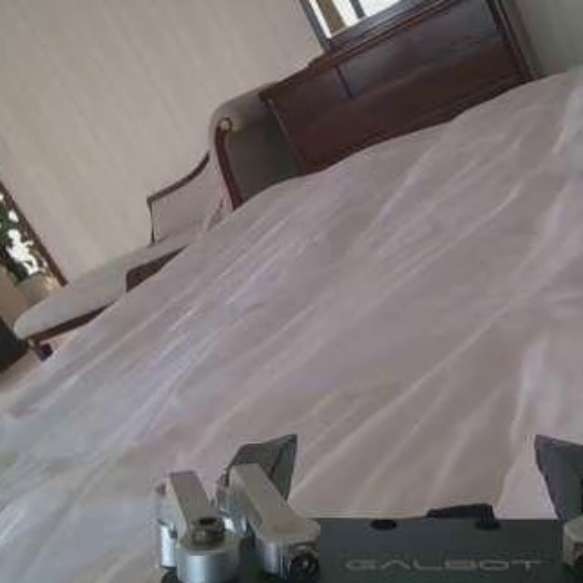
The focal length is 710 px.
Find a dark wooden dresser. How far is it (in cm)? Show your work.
Pixel: (448, 55)
Opposite edges: (282, 133), (512, 23)
Apparent size = √((512 − 282)² + (133 − 23)²) = 255 px
Actual size ≈ 113.9 cm
Distance = focal length × actual size ÷ apparent size = 710 × 113.9 ÷ 255 = 317.1 cm
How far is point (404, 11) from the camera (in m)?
3.085
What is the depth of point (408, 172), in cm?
121.8
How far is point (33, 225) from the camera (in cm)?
447.9
